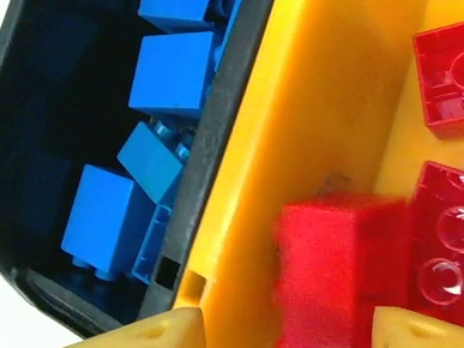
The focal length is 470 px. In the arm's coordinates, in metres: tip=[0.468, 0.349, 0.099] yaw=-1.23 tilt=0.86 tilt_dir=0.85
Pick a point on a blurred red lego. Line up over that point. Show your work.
Blurred red lego: at (339, 304)
Going straight down, the gripper lands at: (322, 325)
Offset right in the image ≈ 0.005 m
Offset up in the image ≈ 0.005 m
Image right, in the arm's axes = (cos(yaw), sin(yaw)) = (cos(-1.23), sin(-1.23)) = (0.334, -0.942)
Image up, in the arm's axes = (-sin(yaw), cos(yaw)) = (0.942, 0.334)
Move = offset right × image right + offset up × image up = 0.005 × (0.334, -0.942) + 0.005 × (0.942, 0.334) = (0.006, -0.003) m
New position = tip + move = (0.468, 0.349) + (0.006, -0.003) = (0.474, 0.346) m
Length of the move = √(0.006² + (-0.003)²) = 0.007 m
Lined up before moving (within 0.02 m)? 0.007 < 0.02, so yes
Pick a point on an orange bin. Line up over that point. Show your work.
Orange bin: at (321, 76)
Going straight down, the gripper lands at: (322, 325)
Offset right in the image ≈ 0.001 m
Offset up in the image ≈ 0.061 m
Image right, in the arm's axes = (cos(yaw), sin(yaw)) = (cos(-1.23), sin(-1.23)) = (0.334, -0.942)
Image up, in the arm's axes = (-sin(yaw), cos(yaw)) = (0.942, 0.334)
Move = offset right × image right + offset up × image up = 0.001 × (0.334, -0.942) + 0.061 × (0.942, 0.334) = (0.058, 0.019) m
New position = tip + move = (0.468, 0.349) + (0.058, 0.019) = (0.526, 0.368) m
Length of the move = √(0.058² + 0.019²) = 0.061 m
Lined up before moving (within 0.02 m)? 0.061 ≥ 0.02, so no
